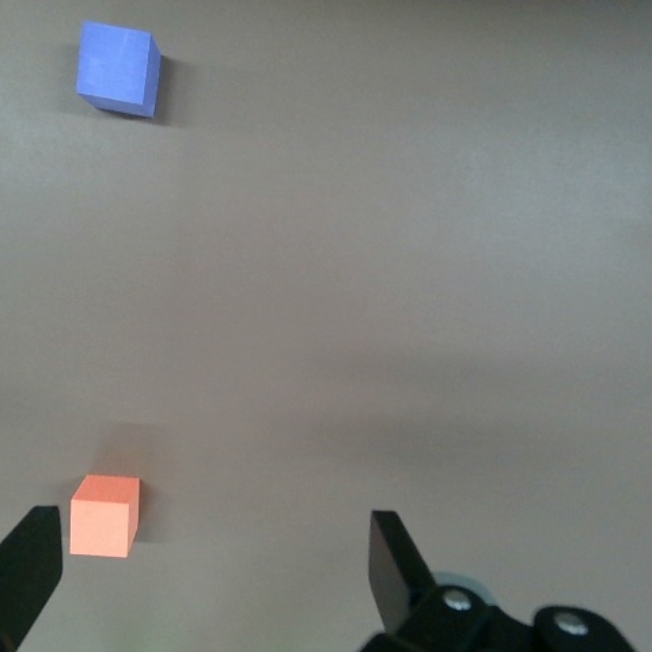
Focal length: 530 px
The end-effector-frame vertical offset from the gripper line to the purple block located at column 116, row 69 comes out to 25.1 cm up.
The approach-axis offset between the TCP and the orange block located at column 105, row 515 is 36.4 cm.
In camera coordinates, the purple block located at column 116, row 69 has a depth of 45.9 cm.
The side offset from the fingertips to the orange block located at column 105, row 515 works out to 14.1 cm left.
To line up with the purple block located at column 116, row 69, the gripper must shift left.
